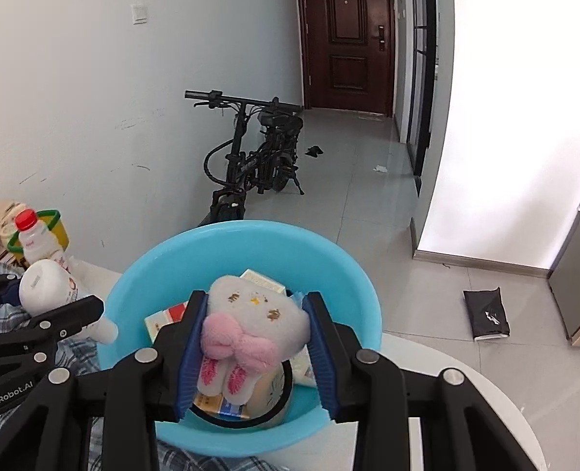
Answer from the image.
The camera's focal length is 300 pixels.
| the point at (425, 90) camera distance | 1.86 metres |
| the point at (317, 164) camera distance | 2.47 metres |
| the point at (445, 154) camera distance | 1.17 metres |
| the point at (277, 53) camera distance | 2.53 metres |
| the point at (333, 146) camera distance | 2.79 metres |
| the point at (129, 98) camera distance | 0.97 metres |
